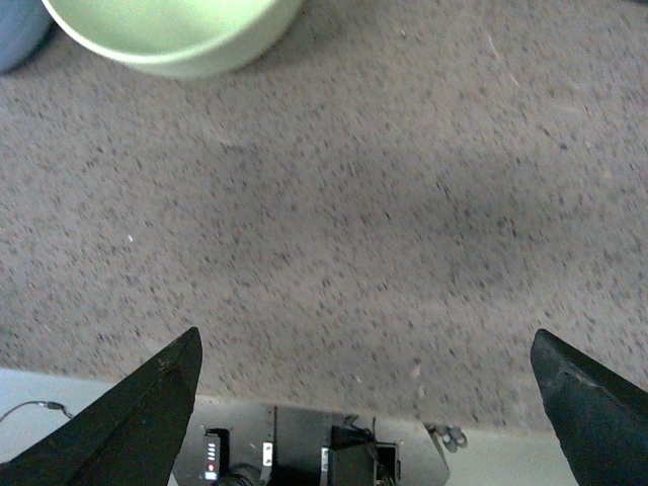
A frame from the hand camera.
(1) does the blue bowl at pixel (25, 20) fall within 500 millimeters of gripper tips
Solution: yes
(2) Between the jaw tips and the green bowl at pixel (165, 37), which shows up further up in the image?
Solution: the green bowl at pixel (165, 37)
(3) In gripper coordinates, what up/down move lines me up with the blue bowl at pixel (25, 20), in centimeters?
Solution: 6.8 up
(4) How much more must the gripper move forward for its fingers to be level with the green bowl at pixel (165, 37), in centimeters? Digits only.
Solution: 18.0
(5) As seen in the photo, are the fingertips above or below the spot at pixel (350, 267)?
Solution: below
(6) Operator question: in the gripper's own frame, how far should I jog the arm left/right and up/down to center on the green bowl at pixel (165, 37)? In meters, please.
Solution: 0.099 to the left, then 0.059 up
